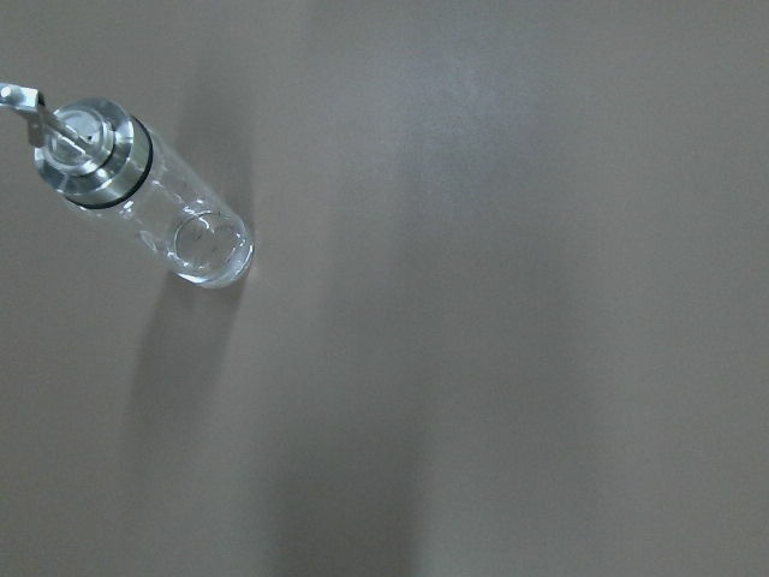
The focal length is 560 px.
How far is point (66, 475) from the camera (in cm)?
39.2
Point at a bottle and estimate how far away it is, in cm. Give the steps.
Location: (111, 167)
Opposite edges: (93, 220), (154, 133)
Apparent span = √((154 − 93)² + (220 − 133)²) = 106 px
Physical span ≈ 5.4 cm
Distance from the camera = focal length × physical span / apparent span = 560 × 5.4 / 106 = 28.5 cm
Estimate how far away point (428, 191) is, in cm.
42.0
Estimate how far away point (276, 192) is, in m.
0.429
